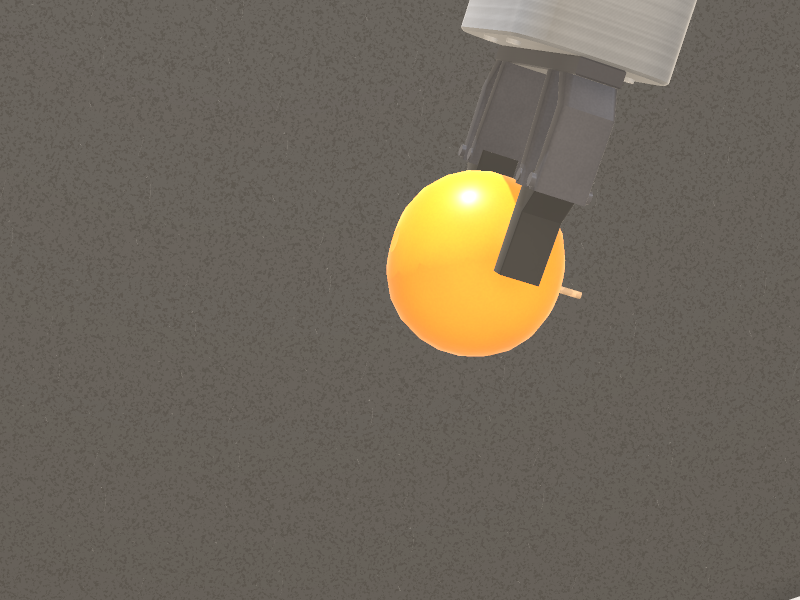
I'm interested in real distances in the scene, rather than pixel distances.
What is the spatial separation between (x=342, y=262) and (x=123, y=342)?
14.19 inches

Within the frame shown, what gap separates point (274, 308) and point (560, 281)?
222.5cm

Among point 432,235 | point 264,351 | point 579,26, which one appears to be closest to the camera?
point 579,26

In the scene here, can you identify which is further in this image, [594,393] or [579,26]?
[594,393]

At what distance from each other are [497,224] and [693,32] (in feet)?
7.556

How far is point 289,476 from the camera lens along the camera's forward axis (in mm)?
2876

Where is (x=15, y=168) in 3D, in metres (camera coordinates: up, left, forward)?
(0.199, 0.583, 2.763)

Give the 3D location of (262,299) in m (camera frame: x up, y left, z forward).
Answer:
(0.001, 0.213, 2.830)

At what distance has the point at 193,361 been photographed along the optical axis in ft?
9.298

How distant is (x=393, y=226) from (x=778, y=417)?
700 millimetres

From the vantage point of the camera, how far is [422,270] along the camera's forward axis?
60.9cm

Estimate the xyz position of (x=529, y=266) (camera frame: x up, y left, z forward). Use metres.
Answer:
(0.011, -0.042, 0.594)

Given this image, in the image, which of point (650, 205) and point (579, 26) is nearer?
point (579, 26)

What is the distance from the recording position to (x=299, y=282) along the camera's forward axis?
283.2 centimetres

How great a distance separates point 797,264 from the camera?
290.7 cm

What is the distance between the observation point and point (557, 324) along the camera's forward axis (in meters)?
2.883

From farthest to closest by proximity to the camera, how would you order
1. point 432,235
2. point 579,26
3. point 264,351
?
point 264,351 → point 432,235 → point 579,26

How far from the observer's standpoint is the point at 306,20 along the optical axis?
2.773 metres

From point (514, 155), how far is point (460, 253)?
0.246 ft

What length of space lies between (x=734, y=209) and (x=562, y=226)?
10.88 inches

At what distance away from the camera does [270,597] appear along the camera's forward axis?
2903mm

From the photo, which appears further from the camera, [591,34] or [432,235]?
[432,235]

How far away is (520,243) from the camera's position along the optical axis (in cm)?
59.2
